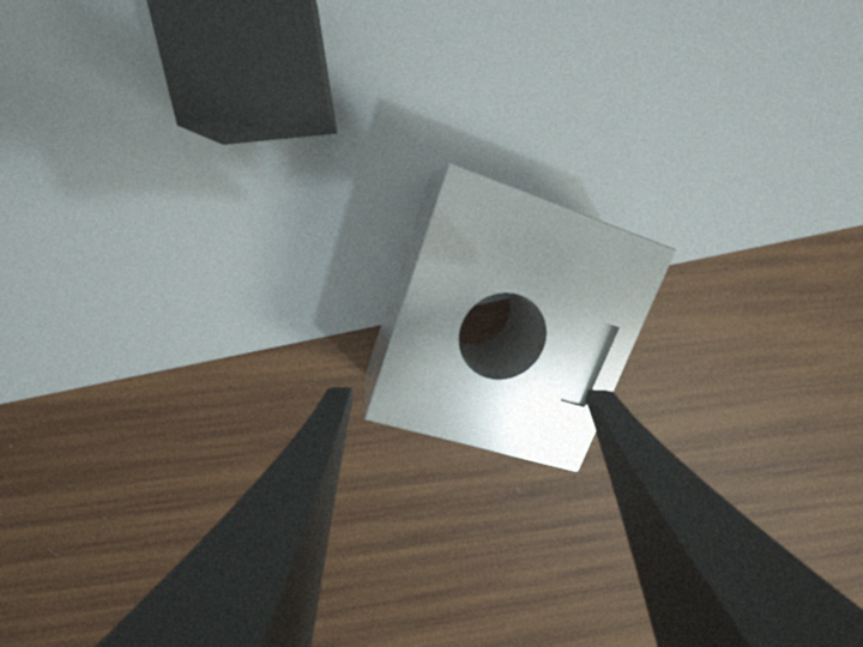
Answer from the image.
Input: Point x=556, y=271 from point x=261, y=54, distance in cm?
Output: 12.2 cm
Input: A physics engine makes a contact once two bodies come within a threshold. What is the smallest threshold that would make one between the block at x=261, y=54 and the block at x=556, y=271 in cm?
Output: 4.3 cm
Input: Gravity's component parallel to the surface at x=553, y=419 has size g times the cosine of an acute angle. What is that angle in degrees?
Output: 90°
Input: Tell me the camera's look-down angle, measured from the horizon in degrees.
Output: 74°
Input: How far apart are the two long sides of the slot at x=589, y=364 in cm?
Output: 1.2 cm
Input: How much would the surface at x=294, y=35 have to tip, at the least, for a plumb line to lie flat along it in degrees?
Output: 90°
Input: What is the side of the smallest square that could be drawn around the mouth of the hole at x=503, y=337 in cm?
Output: 3.5 cm
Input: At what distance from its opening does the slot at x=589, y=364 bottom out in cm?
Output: 0.3 cm
